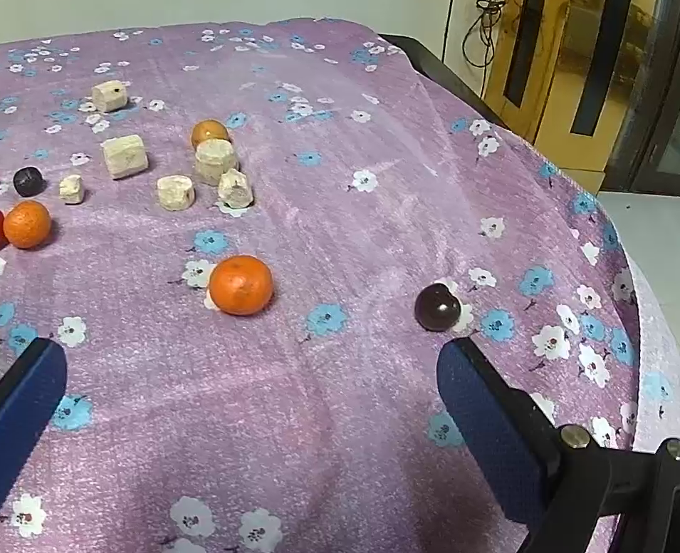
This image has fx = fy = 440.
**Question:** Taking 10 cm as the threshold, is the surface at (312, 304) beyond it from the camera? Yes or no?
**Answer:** yes

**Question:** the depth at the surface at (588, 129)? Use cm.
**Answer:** around 125.8 cm

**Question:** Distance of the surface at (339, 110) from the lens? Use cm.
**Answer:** around 42.0 cm

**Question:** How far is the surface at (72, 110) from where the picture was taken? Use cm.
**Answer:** around 38.5 cm

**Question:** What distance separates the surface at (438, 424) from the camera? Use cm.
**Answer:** around 19.8 cm

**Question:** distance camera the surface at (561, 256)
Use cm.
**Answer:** around 26.5 cm

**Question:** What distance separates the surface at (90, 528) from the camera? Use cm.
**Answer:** around 13.5 cm

